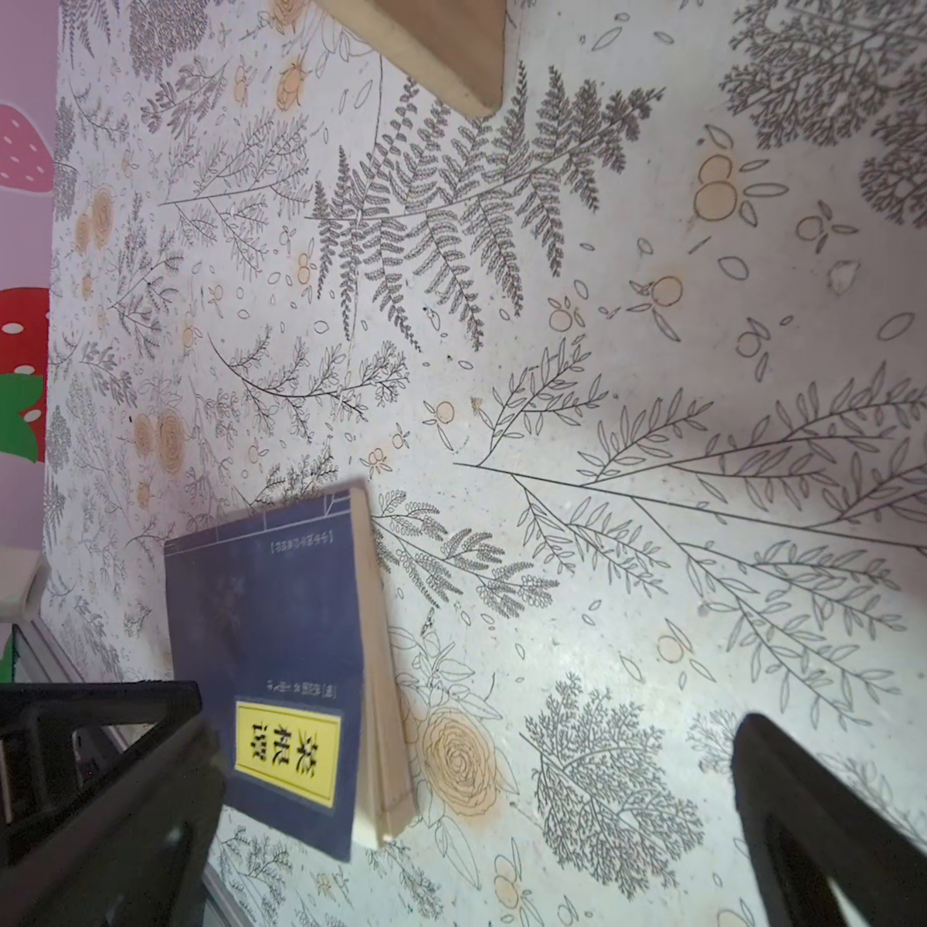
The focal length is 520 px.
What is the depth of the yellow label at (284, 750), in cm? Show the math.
Actual span: about 3.6 cm
Edges: (280, 787), (290, 707)
Apparent span = sqrt((290 - 280)^2 + (787 - 707)^2) = 81 px
Depth = focal length * actual span / apparent span = 520 * 3.6 / 81 = 23.1 cm
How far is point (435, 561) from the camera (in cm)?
20.7
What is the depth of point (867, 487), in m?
0.124
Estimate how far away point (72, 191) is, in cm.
42.2
